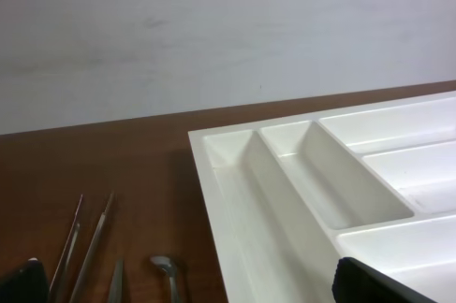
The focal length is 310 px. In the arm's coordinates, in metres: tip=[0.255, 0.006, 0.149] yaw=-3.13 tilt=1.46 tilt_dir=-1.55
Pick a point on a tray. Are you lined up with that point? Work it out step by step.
Tray: at (357, 181)
Going straight down, the gripper lands: below the picture
Gap right in the picture: about 0.167 m
Gap up in the picture: about 0.209 m
Picture right, in the arm's axes = (cos(yaw), sin(yaw)) = (cos(-3.13), sin(-3.13)) = (-1.000, -0.012)
Picture up, in the arm's axes = (-sin(yaw), cos(yaw)) = (0.012, -1.000)
Move = gap right * picture right + gap up * picture up = 0.167 * (-1.000, -0.012) + 0.209 * (0.012, -1.000) = (-0.164, -0.211) m
New position = tip + move = (0.255, 0.006) + (-0.164, -0.211) = (0.091, -0.205) m
Length of the move = sqrt((-0.164)^2 + (-0.211)^2) = 0.267 m
Lined up (within 0.02 m)? 0.267 >= 0.02, so no
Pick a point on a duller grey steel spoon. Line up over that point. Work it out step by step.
Duller grey steel spoon: at (161, 261)
Going straight down, the gripper lands: below the picture
Gap right in the picture: about -0.047 m
Gap up in the picture: about 0.142 m
Picture right, in the arm's axes = (cos(yaw), sin(yaw)) = (cos(-3.13), sin(-3.13)) = (-1.000, -0.012)
Picture up, in the arm's axes = (-sin(yaw), cos(yaw)) = (0.012, -1.000)
Move = gap right * picture right + gap up * picture up = -0.047 * (-1.000, -0.012) + 0.142 * (0.012, -1.000) = (0.049, -0.141) m
New position = tip + move = (0.255, 0.006) + (0.049, -0.141) = (0.304, -0.135) m
Length of the move = sqrt(0.049^2 + (-0.141)^2) = 0.149 m
Lined up before moving (within 0.02 m)? 0.149 >= 0.02, so no
